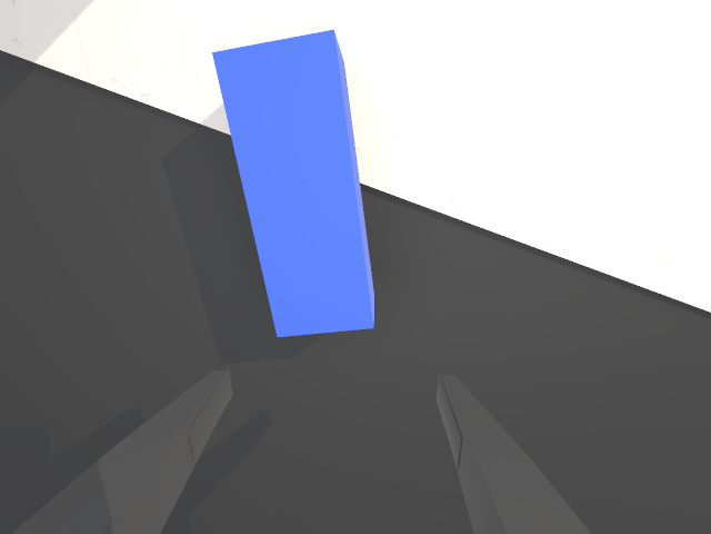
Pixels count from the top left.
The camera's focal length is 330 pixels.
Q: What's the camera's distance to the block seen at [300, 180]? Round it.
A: Approximately 13 centimetres.
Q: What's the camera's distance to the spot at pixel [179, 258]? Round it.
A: Approximately 18 centimetres.
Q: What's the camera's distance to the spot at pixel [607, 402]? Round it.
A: Approximately 19 centimetres.
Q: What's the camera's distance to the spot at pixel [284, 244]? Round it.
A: Approximately 13 centimetres.
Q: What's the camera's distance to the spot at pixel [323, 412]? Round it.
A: Approximately 21 centimetres.
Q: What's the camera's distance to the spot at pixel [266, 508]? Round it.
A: Approximately 24 centimetres.
